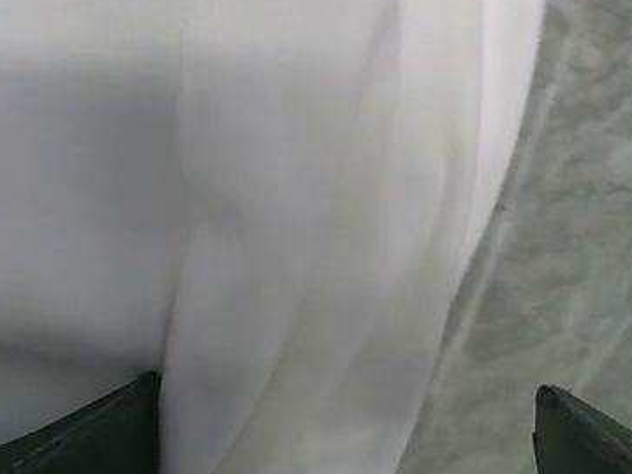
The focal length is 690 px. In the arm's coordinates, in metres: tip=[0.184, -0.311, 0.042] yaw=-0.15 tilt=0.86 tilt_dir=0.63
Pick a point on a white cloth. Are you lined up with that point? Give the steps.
White cloth: pixel (191, 134)
Going straight down, the gripper lands at: (279, 360)
Offset right in the picture ≈ -0.019 m
Offset up in the picture ≈ 0.055 m
Picture right, in the arm's axes = (cos(yaw), sin(yaw)) = (cos(-0.15), sin(-0.15)) = (0.989, -0.149)
Picture up, in the arm's axes = (-sin(yaw), cos(yaw)) = (0.149, 0.989)
Move = offset right × picture right + offset up × picture up = -0.019 × (0.989, -0.149) + 0.055 × (0.149, 0.989) = (-0.011, 0.057) m
Target = tip + move = (0.184, -0.311) + (-0.011, 0.057) = (0.173, -0.254) m
Distance to move = √((-0.011)² + 0.057²) = 0.058 m
Lined up (within 0.02 m)? 0.058 ≥ 0.02, so no
